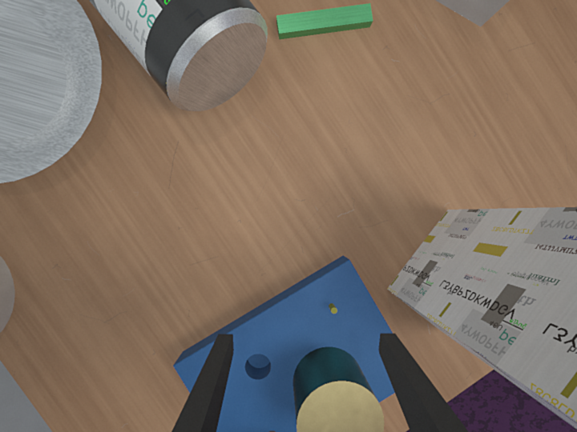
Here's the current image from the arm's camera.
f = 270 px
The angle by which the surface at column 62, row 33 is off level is 26°.
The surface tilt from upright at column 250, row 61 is 0°.
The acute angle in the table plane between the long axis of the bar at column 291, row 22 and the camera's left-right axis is 9°.
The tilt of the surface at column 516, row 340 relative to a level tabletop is 90°.
